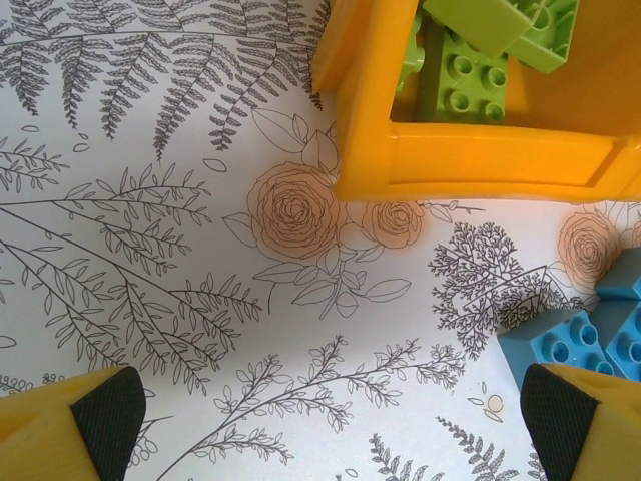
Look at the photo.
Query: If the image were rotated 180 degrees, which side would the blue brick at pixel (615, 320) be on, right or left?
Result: Left
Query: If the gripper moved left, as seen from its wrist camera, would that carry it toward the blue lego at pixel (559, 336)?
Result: No
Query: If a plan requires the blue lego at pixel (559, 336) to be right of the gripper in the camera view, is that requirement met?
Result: Yes
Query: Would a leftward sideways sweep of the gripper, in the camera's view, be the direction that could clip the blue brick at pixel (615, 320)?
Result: No
